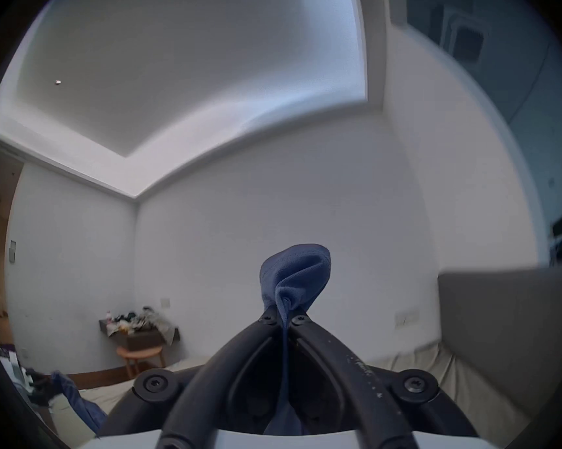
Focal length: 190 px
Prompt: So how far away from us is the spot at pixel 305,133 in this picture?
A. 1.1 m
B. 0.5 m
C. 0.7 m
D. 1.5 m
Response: D

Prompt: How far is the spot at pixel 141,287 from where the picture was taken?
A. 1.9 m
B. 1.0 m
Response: A

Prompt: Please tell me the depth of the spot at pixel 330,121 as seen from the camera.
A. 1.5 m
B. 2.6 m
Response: A

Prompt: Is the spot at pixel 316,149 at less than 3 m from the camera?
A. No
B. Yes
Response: B

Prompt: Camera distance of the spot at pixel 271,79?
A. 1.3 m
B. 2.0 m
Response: A

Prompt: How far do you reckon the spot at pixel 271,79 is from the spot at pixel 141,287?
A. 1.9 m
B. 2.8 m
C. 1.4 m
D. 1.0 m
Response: B

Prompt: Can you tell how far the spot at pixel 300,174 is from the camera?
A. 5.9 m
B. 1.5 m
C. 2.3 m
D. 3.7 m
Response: B

